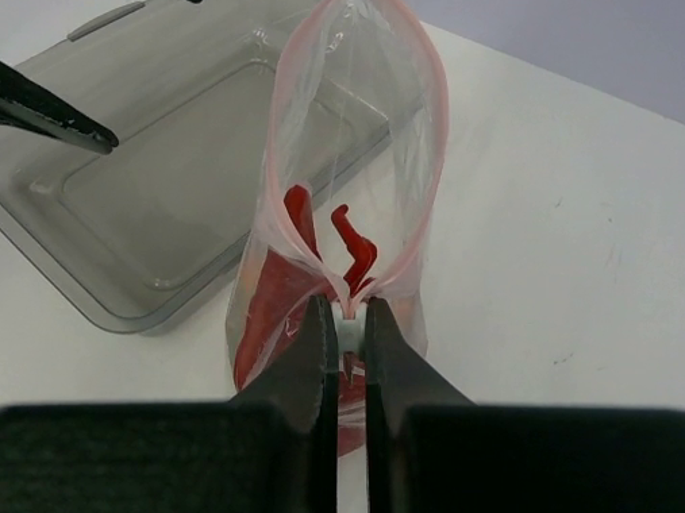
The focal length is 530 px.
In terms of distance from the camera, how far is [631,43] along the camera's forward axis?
63.3cm

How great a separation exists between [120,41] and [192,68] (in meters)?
0.10

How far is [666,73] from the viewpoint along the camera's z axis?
641mm

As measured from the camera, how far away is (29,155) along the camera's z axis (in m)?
0.55

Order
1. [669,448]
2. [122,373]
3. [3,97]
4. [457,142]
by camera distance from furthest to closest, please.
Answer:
[457,142] → [122,373] → [3,97] → [669,448]

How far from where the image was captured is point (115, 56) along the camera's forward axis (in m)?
0.56

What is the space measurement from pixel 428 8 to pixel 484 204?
1.061ft

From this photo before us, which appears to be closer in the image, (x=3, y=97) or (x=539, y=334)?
(x=3, y=97)

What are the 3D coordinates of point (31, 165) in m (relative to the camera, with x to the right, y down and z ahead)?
(-0.320, -0.094, 0.549)

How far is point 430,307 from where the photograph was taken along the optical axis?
51.7 cm

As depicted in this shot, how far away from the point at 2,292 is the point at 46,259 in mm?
112

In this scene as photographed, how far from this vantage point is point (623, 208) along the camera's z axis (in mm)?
600

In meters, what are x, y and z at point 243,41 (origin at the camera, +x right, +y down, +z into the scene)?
(-0.125, -0.275, 0.667)

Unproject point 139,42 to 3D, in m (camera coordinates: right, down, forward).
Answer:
(-0.222, -0.235, 0.577)

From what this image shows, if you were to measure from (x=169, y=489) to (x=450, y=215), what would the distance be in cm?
55.9

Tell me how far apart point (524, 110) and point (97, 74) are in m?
0.51

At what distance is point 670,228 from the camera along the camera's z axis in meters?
0.59

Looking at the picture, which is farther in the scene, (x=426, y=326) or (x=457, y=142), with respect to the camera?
(x=457, y=142)

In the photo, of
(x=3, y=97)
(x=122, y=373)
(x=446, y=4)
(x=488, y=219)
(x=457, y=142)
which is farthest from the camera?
(x=446, y=4)

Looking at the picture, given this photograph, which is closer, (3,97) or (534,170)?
(3,97)

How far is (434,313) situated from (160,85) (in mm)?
413

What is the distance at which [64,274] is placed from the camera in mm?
409

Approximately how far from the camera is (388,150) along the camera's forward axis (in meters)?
0.60
